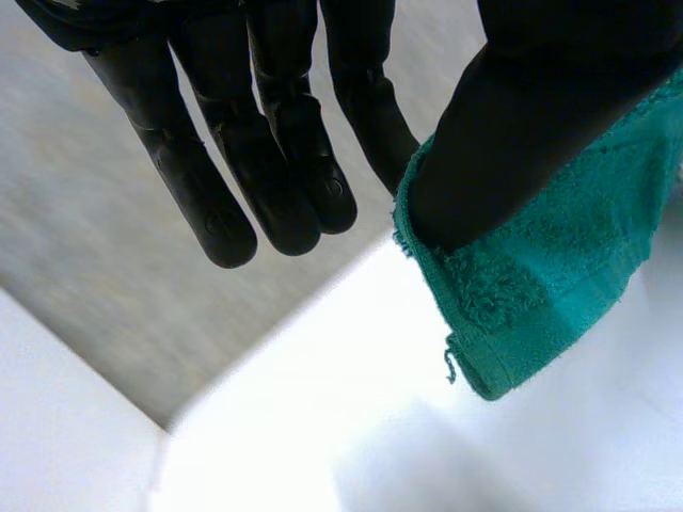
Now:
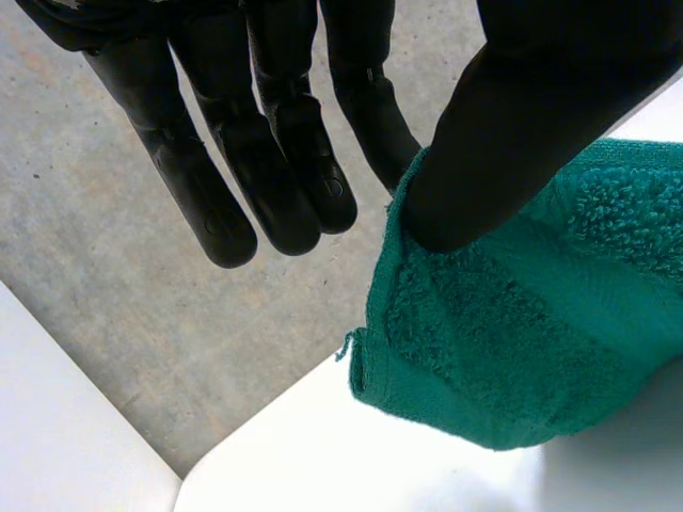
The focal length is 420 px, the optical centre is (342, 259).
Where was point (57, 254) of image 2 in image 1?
[16, 221]
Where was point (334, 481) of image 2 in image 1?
[317, 418]
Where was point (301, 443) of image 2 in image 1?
[282, 388]
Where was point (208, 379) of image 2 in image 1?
[184, 337]
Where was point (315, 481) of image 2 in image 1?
[299, 420]
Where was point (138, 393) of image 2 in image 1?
[115, 354]
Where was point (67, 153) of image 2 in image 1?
[15, 114]
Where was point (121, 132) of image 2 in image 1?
[73, 91]
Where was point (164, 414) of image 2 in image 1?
[144, 373]
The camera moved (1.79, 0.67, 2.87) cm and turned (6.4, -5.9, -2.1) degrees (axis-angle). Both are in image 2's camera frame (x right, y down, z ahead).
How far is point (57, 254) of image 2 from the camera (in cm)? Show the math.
Match in image 1: (16, 221)
Lens distortion: small
Without the rotation = (16, 221) rotated by (-6.4, 5.9, 2.1) degrees = (82, 259)
Shift in x = 82 - 57 = 25 px
Pixels from centre = 82 - 342 = -260 px
Depth = (focal length * move right - pixels from centre * move ahead) / shift = (420 * 1.79 - (-260) * 2.87) / 25 = (751.8 - (-746.2)) / 25 = 1498 / 25 = 59.9 cm
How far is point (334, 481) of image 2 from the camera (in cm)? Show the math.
Match in image 1: (317, 418)
Lens distortion: small
Without the rotation = (317, 418) rotated by (-6.4, 5.9, 2.1) degrees = (353, 474)
Shift in x = 353 - 334 = 19 px
Pixels from centre = 353 - 342 = 11 px
Depth = (focal length * move right - pixels from centre * move ahead) / shift = (420 * 1.79 - 11 * 2.87) / 19 = (751.8 - 31.57) / 19 = 720.23 / 19 = 37.9 cm
